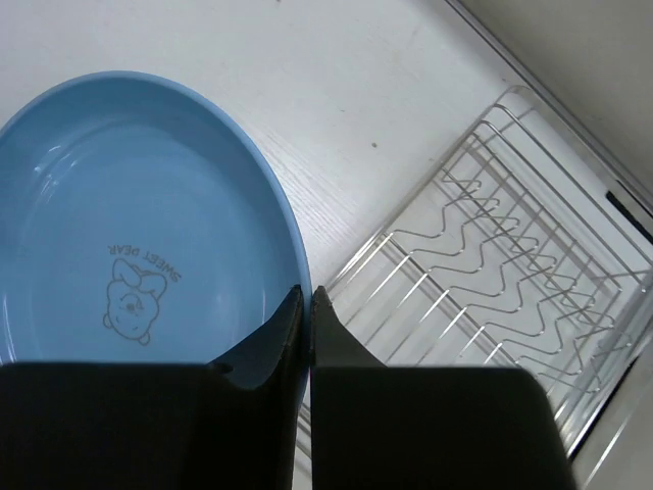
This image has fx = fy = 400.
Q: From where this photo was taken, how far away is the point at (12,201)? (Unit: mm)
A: around 202 millimeters
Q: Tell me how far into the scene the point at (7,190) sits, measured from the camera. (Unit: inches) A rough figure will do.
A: around 8 inches
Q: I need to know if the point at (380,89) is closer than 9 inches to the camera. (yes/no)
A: no
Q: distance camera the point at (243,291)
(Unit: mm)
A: around 176 millimeters
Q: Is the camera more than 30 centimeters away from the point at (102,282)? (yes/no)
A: no
